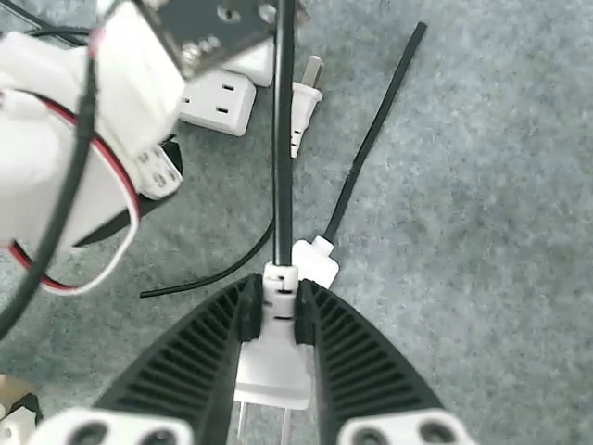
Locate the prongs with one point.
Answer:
(242,422)

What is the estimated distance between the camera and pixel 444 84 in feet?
0.792

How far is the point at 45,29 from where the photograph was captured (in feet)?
0.853

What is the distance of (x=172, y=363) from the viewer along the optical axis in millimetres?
91

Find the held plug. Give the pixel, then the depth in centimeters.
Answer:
(273,357), 12.6 centimeters

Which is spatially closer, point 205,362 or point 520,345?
point 205,362

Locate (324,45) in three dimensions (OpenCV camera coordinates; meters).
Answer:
(0.019, -0.100, 0.245)

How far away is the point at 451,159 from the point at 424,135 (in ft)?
0.068

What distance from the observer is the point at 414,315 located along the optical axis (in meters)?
0.246

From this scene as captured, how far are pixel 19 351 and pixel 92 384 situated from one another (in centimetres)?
5.0

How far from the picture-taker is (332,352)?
9.8 cm

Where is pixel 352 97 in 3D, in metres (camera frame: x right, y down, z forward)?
(0.035, -0.070, 0.245)

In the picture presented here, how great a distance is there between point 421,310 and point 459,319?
2.2 cm

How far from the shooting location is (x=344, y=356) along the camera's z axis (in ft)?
0.315

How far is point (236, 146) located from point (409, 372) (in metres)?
0.188

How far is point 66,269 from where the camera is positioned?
0.849 feet

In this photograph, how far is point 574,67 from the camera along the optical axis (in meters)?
0.236

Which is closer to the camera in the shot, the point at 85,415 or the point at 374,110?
the point at 85,415

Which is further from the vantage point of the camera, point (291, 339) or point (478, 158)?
point (478, 158)
